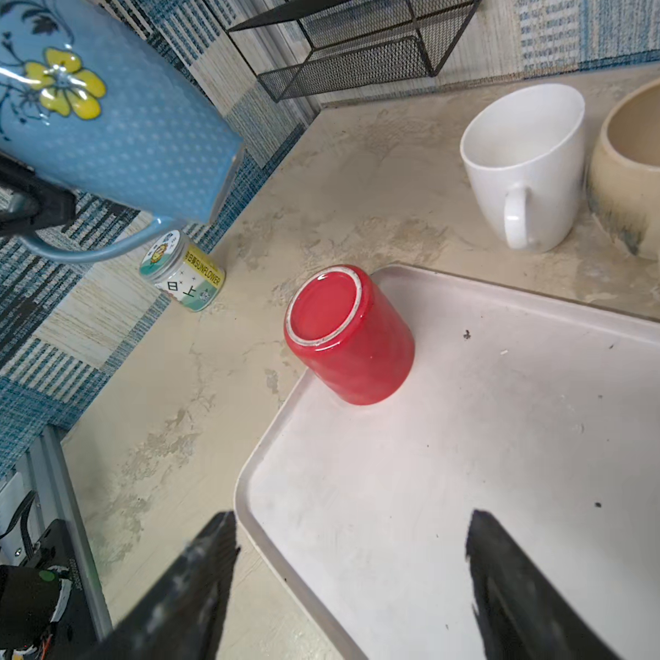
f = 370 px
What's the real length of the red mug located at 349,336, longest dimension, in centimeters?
I make the red mug located at 349,336 about 11.6 cm.
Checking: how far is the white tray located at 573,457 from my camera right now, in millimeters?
Estimated at 235 mm.
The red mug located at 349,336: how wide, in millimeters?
Around 81 mm, I'd say.
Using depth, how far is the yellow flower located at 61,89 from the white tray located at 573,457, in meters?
It's about 0.332 m.
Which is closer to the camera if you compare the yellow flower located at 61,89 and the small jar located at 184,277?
Pretty sure it's the yellow flower.
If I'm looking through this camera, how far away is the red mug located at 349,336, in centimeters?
Close to 27.5 cm.
